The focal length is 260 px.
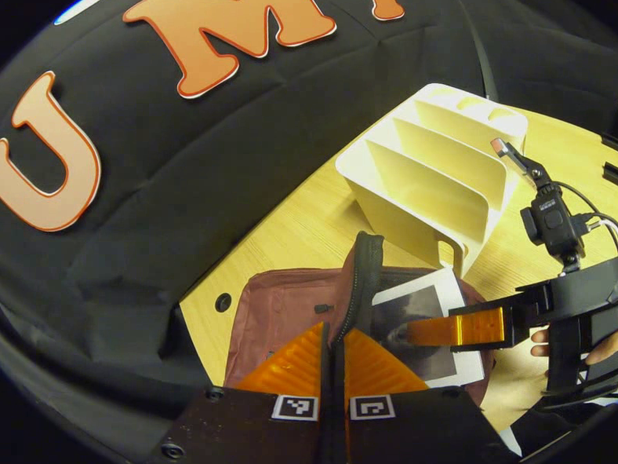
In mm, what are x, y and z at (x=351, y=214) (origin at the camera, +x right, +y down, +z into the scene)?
(96, -44, 559)

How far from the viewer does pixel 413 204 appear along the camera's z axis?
45.5 cm

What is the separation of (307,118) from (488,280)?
19.99 inches

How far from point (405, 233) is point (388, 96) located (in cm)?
46.7

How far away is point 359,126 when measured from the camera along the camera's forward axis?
60.2 cm

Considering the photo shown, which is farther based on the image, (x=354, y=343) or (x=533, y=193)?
(x=533, y=193)

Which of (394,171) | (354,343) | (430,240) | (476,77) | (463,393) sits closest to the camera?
(463,393)

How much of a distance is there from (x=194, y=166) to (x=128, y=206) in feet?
0.525

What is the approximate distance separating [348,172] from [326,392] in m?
0.389

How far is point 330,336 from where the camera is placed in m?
0.127

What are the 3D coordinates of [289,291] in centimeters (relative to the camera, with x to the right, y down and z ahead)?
(-3.5, 11.5, 41.5)

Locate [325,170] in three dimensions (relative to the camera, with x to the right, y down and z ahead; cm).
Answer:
(4.4, -19.5, 68.2)

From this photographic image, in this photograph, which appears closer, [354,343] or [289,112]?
[354,343]

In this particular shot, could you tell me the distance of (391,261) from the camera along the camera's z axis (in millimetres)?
458

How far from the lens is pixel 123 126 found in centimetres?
29.5

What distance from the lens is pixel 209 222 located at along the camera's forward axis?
0.538m

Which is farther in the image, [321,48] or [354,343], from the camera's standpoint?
[321,48]

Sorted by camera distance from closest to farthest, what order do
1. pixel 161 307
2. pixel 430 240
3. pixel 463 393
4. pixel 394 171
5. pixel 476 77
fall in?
pixel 463 393, pixel 430 240, pixel 394 171, pixel 161 307, pixel 476 77

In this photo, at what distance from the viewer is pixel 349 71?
44.5 cm

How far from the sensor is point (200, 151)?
1.367 feet

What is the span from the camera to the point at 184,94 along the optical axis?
325 mm

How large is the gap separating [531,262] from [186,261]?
0.734m

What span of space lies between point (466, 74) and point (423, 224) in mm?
940
